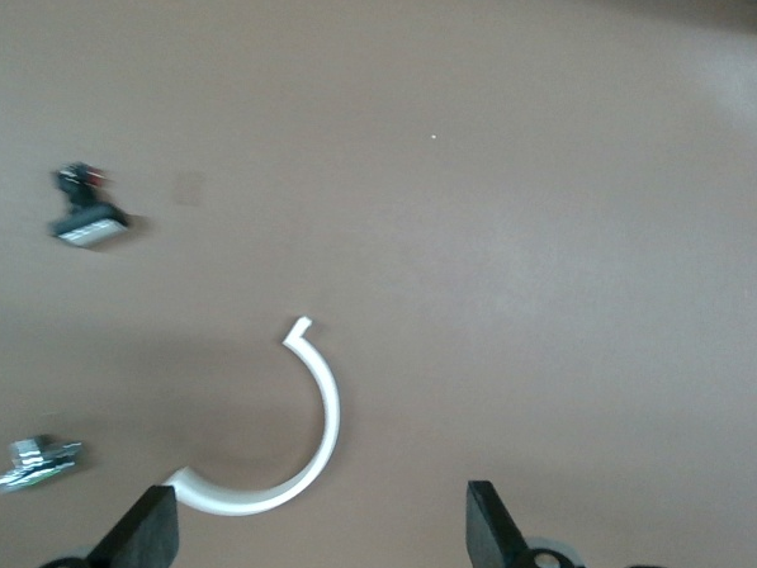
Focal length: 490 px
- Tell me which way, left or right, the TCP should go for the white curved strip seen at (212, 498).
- Left
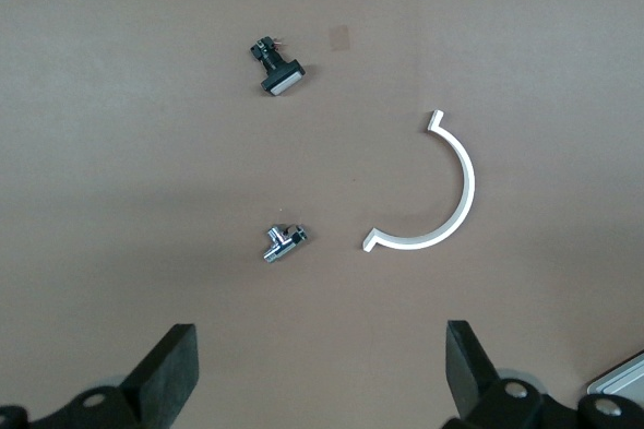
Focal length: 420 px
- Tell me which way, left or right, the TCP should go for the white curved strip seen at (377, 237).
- Right
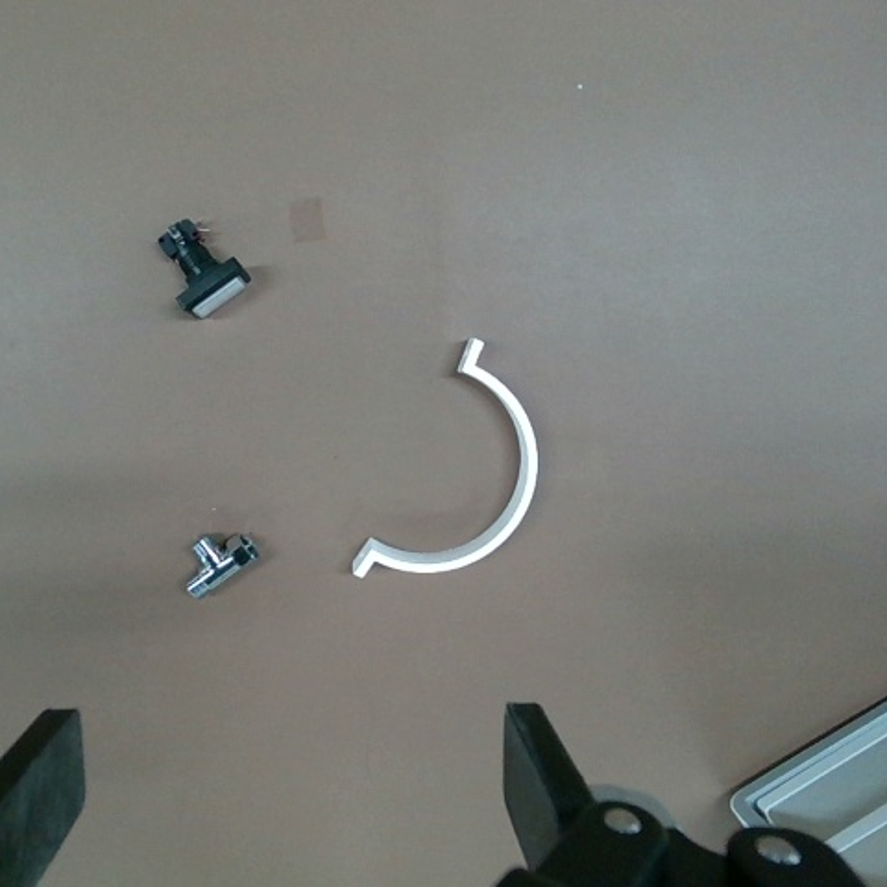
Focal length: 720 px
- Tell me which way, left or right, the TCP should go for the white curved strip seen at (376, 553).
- Right
